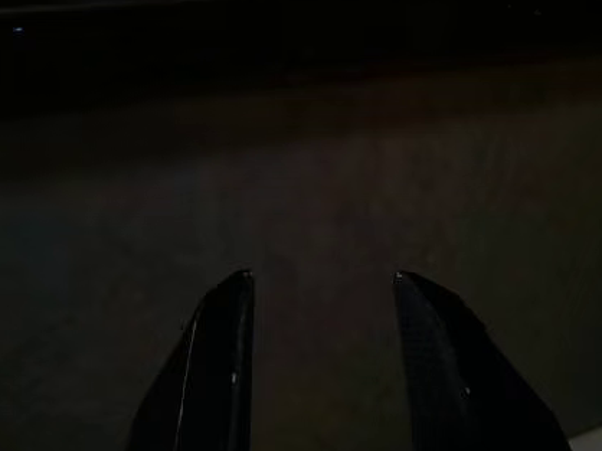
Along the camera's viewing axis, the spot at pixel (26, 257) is 354 millimetres out.
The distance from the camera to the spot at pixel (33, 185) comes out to 324 millimetres.
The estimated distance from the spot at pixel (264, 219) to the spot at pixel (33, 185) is 156 millimetres.
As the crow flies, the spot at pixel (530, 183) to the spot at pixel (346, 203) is 182 millimetres.
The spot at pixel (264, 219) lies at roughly 414 millimetres from the camera.
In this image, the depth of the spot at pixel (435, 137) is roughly 431 millimetres.
